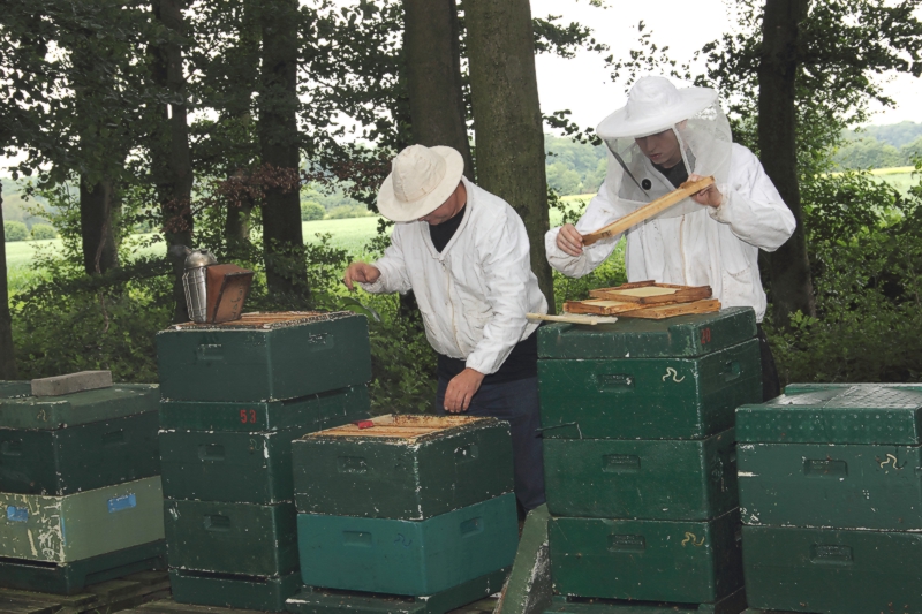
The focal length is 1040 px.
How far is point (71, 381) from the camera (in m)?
4.578
